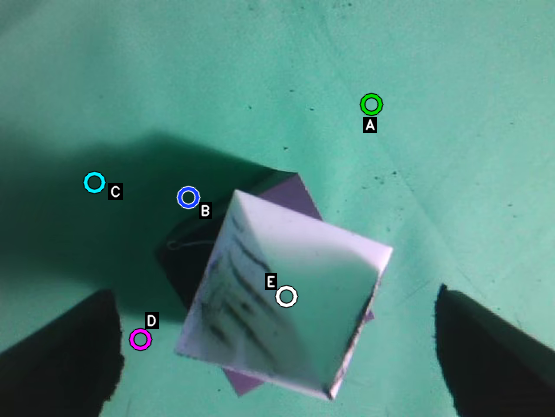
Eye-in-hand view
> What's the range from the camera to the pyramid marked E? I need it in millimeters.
Somewhere near 123 millimeters.
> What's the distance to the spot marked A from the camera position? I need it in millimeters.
It's 229 millimeters away.
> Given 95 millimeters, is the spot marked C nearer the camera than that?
No
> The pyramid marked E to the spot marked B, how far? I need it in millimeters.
I'd say 112 millimeters.
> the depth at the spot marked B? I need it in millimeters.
Somewhere near 221 millimeters.
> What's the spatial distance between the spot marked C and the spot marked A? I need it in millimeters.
About 149 millimeters, straight-line.
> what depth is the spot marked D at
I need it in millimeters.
The camera is 222 millimeters from the spot marked D.
